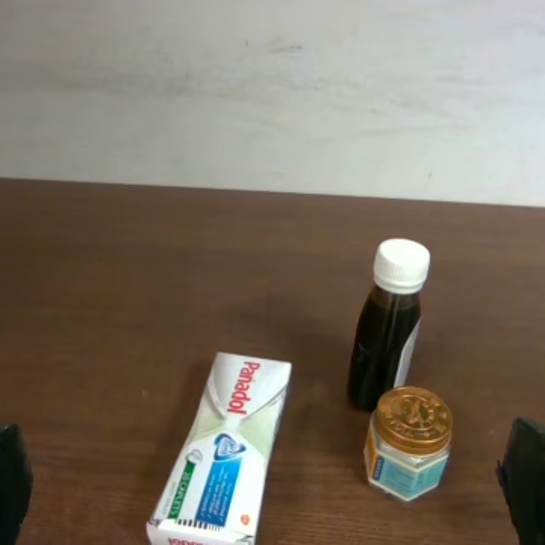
Teleop here, how wide is the shiny embossed gold lid so I can set the jaws, in mm?

39

Depth reading at the white cardboard Panadol box, in mm?

235

Before I do anything, I need to know how wide the dark bottle is. Use mm.

35

